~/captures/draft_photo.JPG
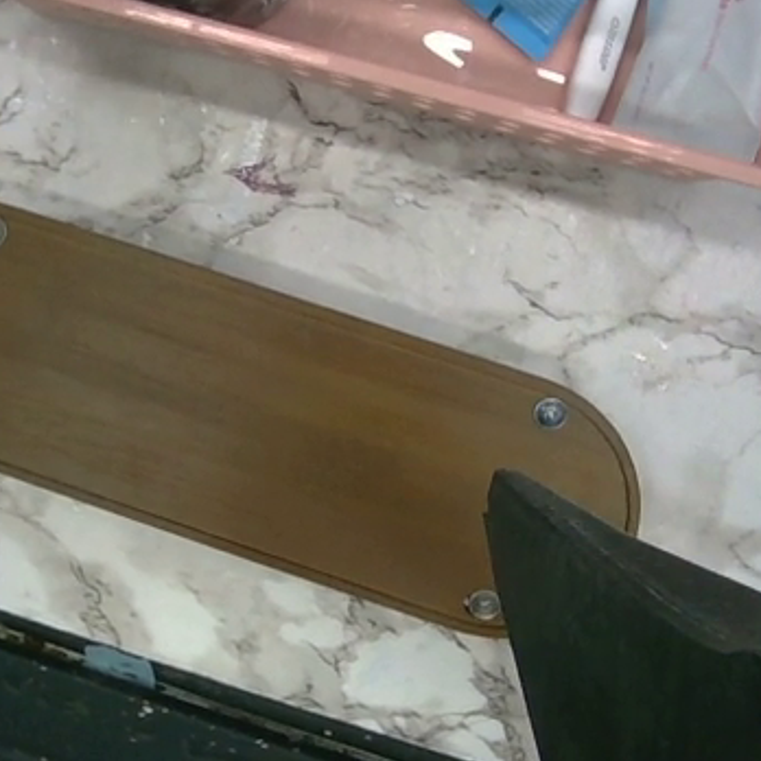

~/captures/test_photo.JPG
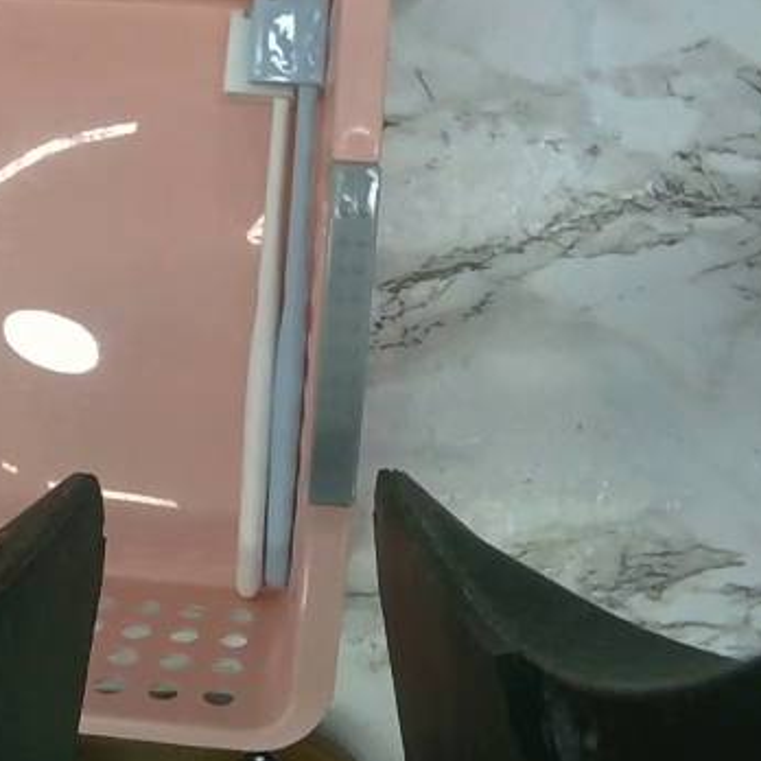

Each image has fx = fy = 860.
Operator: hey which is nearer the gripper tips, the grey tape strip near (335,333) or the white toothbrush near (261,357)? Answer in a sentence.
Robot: The grey tape strip is the nearer one.
